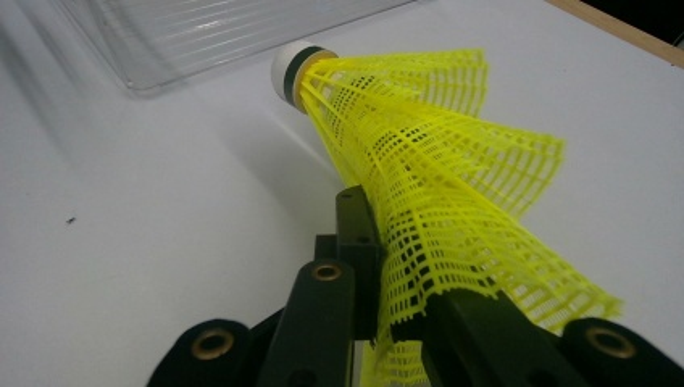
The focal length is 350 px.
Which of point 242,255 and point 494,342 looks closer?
point 494,342

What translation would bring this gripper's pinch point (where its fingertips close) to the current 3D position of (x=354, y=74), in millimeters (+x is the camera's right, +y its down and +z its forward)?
(-5, -45, 1)

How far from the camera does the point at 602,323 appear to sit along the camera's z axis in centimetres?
5.8

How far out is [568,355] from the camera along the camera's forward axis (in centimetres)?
5.6

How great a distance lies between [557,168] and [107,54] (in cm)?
25.5

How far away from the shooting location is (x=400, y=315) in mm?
70

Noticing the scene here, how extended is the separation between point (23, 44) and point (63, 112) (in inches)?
2.52

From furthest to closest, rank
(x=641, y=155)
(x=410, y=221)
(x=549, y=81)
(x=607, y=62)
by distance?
(x=607, y=62) → (x=549, y=81) → (x=641, y=155) → (x=410, y=221)

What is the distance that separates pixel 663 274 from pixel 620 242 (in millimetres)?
20

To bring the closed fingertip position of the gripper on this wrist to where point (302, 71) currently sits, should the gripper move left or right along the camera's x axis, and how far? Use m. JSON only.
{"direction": "left", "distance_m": 0.022}

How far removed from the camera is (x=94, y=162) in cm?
15.4

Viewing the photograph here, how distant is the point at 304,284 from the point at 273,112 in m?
0.138

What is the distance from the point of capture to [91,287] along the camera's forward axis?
0.402 ft

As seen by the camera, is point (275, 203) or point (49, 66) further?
point (49, 66)

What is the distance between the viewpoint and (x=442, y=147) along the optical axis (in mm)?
96

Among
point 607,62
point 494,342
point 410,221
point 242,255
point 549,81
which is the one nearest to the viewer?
point 494,342

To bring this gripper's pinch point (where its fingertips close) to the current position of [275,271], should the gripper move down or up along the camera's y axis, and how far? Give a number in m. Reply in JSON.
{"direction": "down", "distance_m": 0.024}

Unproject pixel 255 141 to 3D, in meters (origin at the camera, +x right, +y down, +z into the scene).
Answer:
(-0.042, -0.026, 0.173)

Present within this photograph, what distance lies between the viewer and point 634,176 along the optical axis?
193mm

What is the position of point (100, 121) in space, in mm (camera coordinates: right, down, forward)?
(-116, -34, 168)

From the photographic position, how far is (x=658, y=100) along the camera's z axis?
0.793 ft

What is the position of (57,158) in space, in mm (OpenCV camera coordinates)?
(-124, -15, 152)

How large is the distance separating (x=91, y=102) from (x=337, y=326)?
0.605ft

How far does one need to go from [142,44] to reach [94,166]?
0.306 ft

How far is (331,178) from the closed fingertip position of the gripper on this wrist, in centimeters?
5.6

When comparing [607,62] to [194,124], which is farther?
[607,62]

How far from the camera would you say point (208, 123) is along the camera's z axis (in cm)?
17.6
